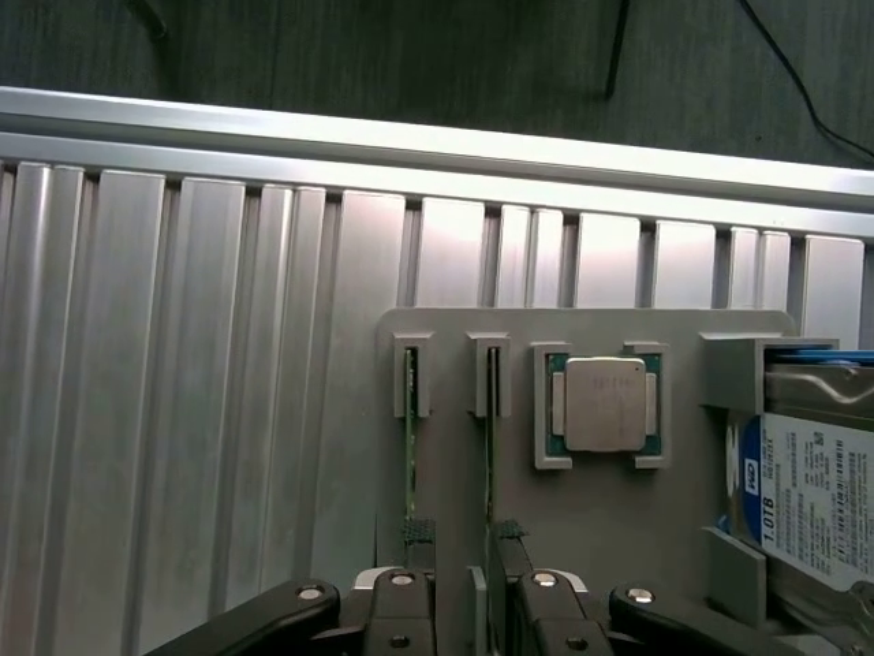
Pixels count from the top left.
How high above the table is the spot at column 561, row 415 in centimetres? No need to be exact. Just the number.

2

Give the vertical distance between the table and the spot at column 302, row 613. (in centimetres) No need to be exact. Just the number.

17

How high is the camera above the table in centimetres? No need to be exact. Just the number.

27

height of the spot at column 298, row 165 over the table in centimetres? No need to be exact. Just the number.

0

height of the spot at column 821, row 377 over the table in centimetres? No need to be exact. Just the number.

7

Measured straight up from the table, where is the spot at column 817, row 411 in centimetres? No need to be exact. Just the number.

7

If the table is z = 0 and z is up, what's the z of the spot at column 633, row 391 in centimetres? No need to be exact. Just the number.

2

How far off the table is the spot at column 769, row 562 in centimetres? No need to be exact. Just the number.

4

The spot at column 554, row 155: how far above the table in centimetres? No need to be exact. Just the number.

0

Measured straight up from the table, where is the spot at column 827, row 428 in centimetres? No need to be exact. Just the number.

8

